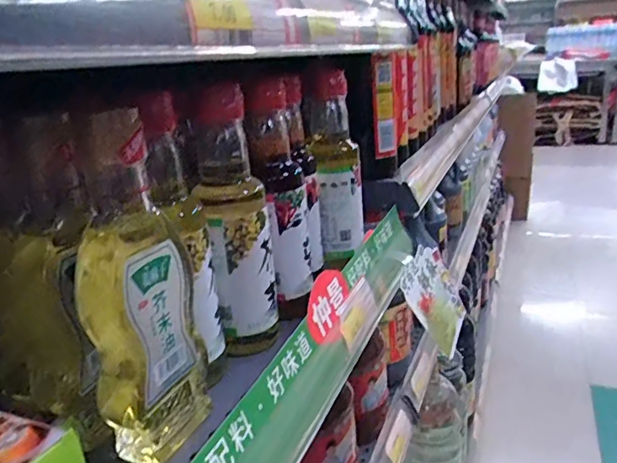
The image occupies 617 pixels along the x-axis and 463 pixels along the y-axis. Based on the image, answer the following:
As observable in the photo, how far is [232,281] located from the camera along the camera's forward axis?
1.078 feet

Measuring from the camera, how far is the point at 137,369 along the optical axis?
9.25 inches

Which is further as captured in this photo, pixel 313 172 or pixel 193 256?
pixel 313 172

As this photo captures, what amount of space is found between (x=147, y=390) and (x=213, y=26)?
0.528ft

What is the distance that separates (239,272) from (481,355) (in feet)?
4.93

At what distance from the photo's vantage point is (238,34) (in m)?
0.22

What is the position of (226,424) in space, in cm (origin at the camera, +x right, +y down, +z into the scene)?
(-4.0, 9.5, 25.5)

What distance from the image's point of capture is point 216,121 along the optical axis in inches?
12.18

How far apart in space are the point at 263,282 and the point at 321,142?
153 millimetres

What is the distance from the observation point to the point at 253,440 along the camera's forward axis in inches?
10.51

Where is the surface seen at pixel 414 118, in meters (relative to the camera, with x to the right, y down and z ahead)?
(0.147, -0.157, 0.719)

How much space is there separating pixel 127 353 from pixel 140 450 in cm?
5.5

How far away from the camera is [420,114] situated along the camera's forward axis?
29.57 inches

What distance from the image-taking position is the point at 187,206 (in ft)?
0.97

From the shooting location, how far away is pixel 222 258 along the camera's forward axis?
0.32 meters

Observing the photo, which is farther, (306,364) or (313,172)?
(313,172)

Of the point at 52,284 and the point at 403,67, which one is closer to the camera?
the point at 52,284

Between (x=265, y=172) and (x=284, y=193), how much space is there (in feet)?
0.06

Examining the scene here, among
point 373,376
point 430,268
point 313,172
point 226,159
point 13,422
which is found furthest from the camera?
point 373,376

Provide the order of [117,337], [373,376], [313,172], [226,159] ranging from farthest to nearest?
1. [373,376]
2. [313,172]
3. [226,159]
4. [117,337]

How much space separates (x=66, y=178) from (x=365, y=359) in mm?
388

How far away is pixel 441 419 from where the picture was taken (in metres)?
0.92

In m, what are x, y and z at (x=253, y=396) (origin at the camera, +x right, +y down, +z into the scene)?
(-0.029, 0.088, 0.280)
